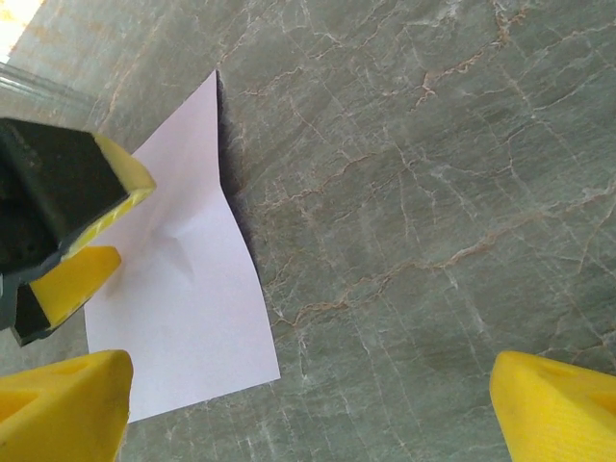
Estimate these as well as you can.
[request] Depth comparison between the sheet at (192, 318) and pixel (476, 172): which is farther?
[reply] The sheet at (192, 318)
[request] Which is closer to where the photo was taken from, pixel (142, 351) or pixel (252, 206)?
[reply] Pixel (252, 206)
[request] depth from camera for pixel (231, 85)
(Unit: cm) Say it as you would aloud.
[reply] Twenty-three centimetres
